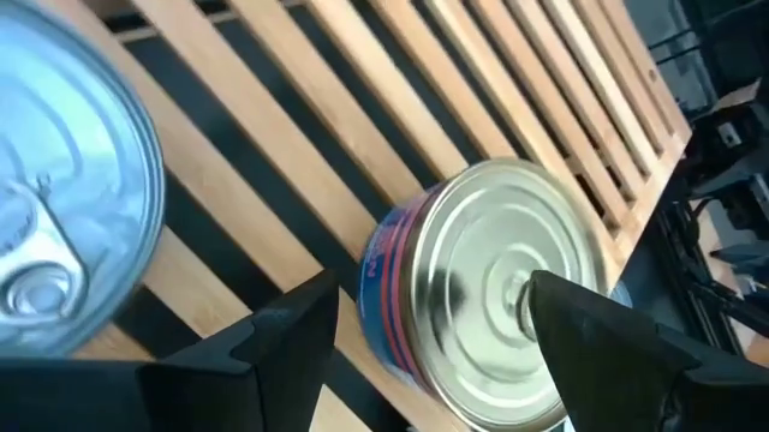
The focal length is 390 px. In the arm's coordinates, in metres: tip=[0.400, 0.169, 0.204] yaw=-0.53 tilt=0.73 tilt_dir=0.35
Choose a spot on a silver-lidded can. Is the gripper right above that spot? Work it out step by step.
Silver-lidded can: at (493, 227)
Going straight down, the gripper lands at: (423, 287)
Error right in the picture ≈ 0.023 m
Error up in the picture ≈ 0.018 m
Picture right, in the arm's axes = (cos(yaw), sin(yaw)) = (cos(-0.53), sin(-0.53)) = (0.863, -0.506)
Picture up, in the arm's axes = (-sin(yaw), cos(yaw)) = (0.506, 0.863)
Move = error right × picture right + error up × picture up = 0.023 × (0.863, -0.506) + 0.018 × (0.506, 0.863) = (0.029, 0.004) m
New position = tip + move = (0.400, 0.169) + (0.029, 0.004) = (0.429, 0.173) m
Distance to move = √(0.029² + 0.004²) = 0.029 m
Lined up (within 0.02 m)? 0.029 ≥ 0.02, so no
